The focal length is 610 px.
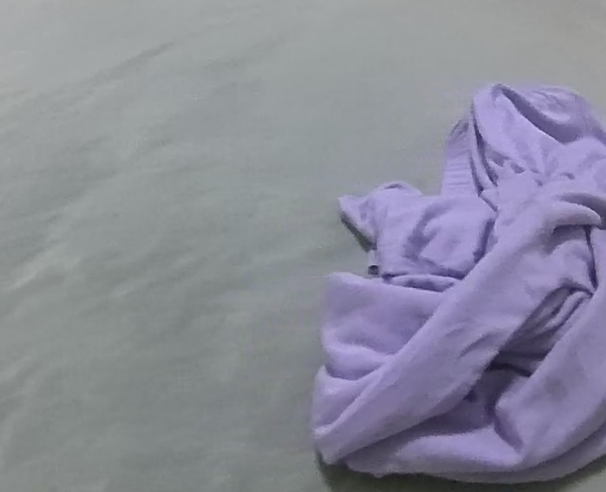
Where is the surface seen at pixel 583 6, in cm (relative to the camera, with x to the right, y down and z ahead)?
(32.7, -29.5, 62.7)

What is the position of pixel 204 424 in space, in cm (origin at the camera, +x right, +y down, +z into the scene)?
(-3.6, 6.5, 21.5)

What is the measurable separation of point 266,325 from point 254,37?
1.039ft

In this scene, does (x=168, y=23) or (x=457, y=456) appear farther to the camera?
(x=168, y=23)

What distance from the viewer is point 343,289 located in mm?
219

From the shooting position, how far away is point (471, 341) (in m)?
0.18

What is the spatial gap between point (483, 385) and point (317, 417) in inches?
2.26

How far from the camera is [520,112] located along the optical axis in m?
0.34

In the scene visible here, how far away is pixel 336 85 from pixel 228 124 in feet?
0.29

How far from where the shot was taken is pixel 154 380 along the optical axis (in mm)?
230

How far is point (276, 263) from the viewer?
0.922ft

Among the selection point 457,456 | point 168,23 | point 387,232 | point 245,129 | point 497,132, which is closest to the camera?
point 457,456

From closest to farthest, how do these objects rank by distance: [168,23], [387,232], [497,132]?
[387,232] → [497,132] → [168,23]

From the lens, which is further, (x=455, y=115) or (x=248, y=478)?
(x=455, y=115)

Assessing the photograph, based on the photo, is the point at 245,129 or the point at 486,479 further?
the point at 245,129

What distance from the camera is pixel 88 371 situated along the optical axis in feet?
0.76

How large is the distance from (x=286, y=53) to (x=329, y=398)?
1.093 feet

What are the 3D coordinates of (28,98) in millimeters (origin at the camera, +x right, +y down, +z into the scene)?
(-205, -120, 425)

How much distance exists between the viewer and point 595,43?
52.9 centimetres

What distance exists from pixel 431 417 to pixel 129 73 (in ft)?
1.19

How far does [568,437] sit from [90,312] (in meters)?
0.20

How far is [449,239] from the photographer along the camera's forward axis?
10.05 inches

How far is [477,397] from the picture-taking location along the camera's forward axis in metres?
0.19
